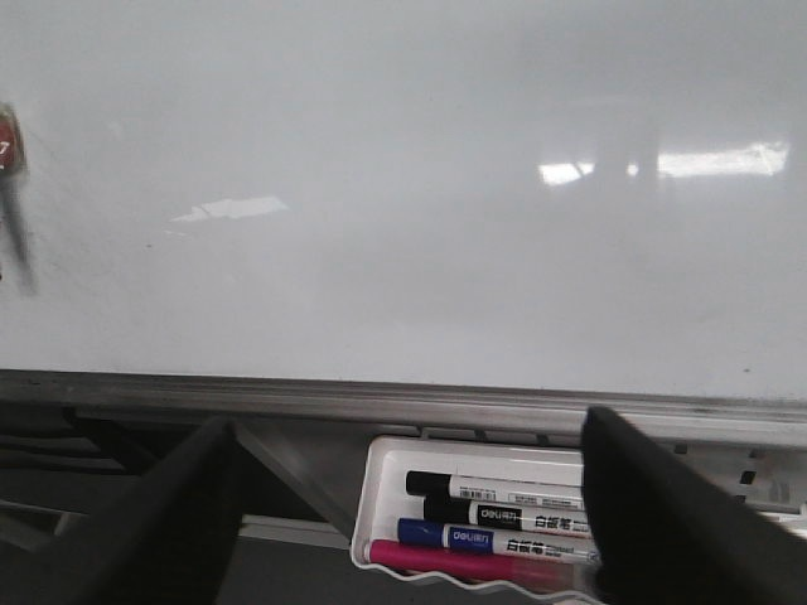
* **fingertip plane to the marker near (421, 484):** 24.7 cm
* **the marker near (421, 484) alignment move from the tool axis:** right 1.2 cm; down 20.0 cm
